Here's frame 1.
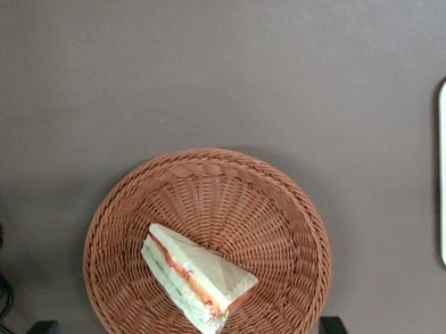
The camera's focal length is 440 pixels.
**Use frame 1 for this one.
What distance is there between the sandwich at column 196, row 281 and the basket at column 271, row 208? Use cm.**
13.3

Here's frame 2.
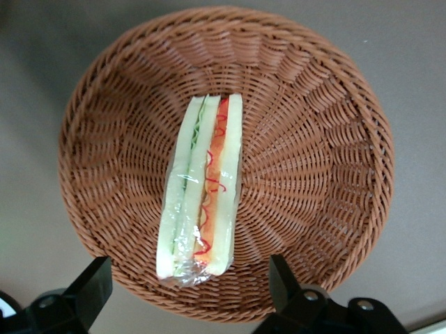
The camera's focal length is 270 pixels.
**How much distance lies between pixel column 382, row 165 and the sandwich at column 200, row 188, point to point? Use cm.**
14.8

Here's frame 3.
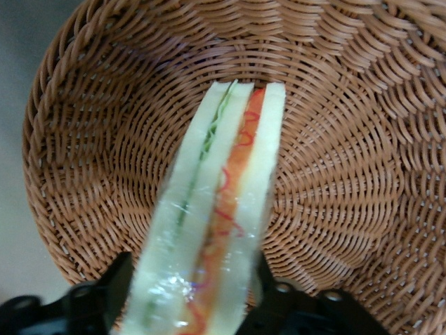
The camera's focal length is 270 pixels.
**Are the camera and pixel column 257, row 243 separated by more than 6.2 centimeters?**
yes

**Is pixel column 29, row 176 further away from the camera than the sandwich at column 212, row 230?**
yes

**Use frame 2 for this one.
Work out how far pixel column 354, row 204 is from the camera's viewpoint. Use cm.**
24.4

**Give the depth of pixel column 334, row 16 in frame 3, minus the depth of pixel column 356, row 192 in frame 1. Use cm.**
-41.6

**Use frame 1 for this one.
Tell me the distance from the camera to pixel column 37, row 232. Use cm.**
57.4

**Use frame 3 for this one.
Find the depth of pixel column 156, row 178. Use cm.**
21.1

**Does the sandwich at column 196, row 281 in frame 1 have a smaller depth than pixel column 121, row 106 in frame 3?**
no

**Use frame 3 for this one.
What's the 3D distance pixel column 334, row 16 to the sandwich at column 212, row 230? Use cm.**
12.1

